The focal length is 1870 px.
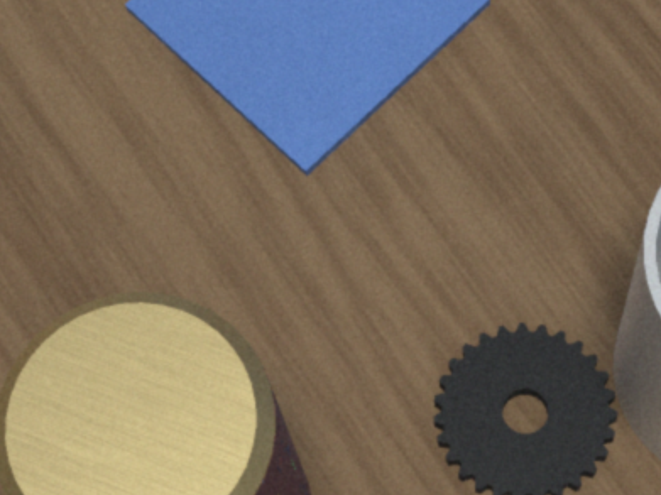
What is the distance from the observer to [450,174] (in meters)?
0.582

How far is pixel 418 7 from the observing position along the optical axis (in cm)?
59.7

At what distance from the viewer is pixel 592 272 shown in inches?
22.36

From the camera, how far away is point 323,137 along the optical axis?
58.4cm

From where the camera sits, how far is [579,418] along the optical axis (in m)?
0.546

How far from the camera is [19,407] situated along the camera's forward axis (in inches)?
17.29

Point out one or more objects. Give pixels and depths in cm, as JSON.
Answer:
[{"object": "can", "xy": [156, 462], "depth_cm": 43.3}, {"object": "tile", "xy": [308, 7], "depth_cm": 59.9}]

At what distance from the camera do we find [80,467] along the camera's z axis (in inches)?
17.07
